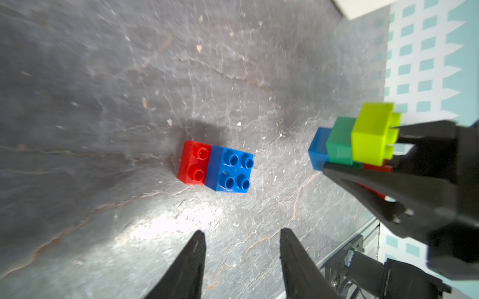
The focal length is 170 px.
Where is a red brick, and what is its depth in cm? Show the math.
Location: (194, 162)
Opposite edges: (190, 184), (198, 142)
Span in the image = √((198 − 190)² + (184 − 142)²) = 43 px
True span ≈ 3.2 cm
Depth = focal length × true span ÷ span in the image = 170 × 3.2 ÷ 43 = 12.7 cm
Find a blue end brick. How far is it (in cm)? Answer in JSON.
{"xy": [319, 150], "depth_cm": 16.4}
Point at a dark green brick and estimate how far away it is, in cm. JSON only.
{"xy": [339, 145], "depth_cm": 14.0}
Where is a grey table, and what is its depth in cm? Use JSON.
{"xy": [103, 77], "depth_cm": 10.9}
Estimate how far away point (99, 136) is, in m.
0.109
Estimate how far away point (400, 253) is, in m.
0.556
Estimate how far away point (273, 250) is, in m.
0.227
